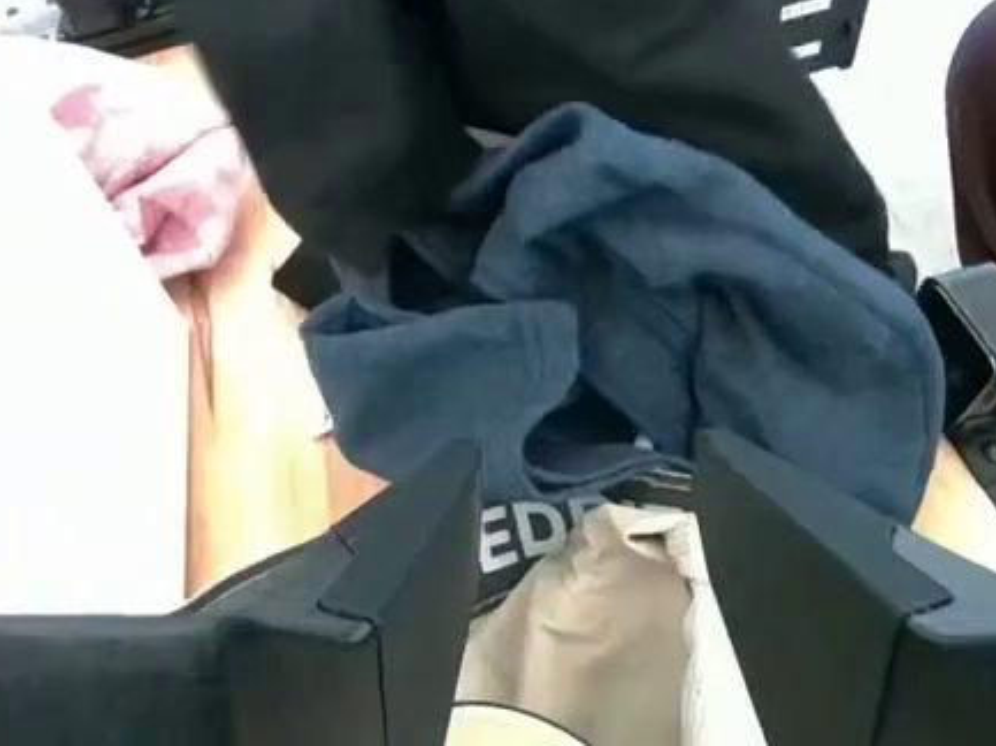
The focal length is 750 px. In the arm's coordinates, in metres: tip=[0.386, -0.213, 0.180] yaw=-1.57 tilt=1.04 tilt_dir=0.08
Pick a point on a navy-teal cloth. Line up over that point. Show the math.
Navy-teal cloth: at (711, 311)
Spot straight below the gripper: (624, 686)
Gap right in the image ~ 0.034 m
Gap up in the image ~ 0.094 m
Image right, in the arm's axes = (cos(yaw), sin(yaw)) = (cos(-1.57), sin(-1.57)) = (0.001, -1.000)
Image up, in the arm's axes = (-sin(yaw), cos(yaw)) = (1.000, 0.001)
Move = gap right * image right + gap up * image up = 0.034 * (0.001, -1.000) + 0.094 * (1.000, 0.001) = (0.094, -0.034) m
Target = tip + move = (0.386, -0.213) + (0.094, -0.034) = (0.480, -0.247) m
Length of the move = sqrt(0.094**2 + (-0.034)**2) = 0.100 m
Lined up to begin with (within 0.02 m)? 0.100 >= 0.02, so no
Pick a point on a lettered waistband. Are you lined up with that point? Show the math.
Lettered waistband: at (530, 530)
Spot straight below the gripper: (624, 686)
Gap right in the image ~ -0.026 m
Gap up in the image ~ 0.047 m
Image right, in the arm's axes = (cos(yaw), sin(yaw)) = (cos(-1.57), sin(-1.57)) = (0.001, -1.000)
Image up, in the arm's axes = (-sin(yaw), cos(yaw)) = (1.000, 0.001)
Move = gap right * image right + gap up * image up = -0.026 * (0.001, -1.000) + 0.047 * (1.000, 0.001) = (0.047, 0.026) m
Target = tip + move = (0.386, -0.213) + (0.047, 0.026) = (0.433, -0.187) m
Length of the move = sqrt(0.047**2 + 0.026**2) = 0.054 m
Lined up (within 0.02 m)? 0.054 >= 0.02, so no
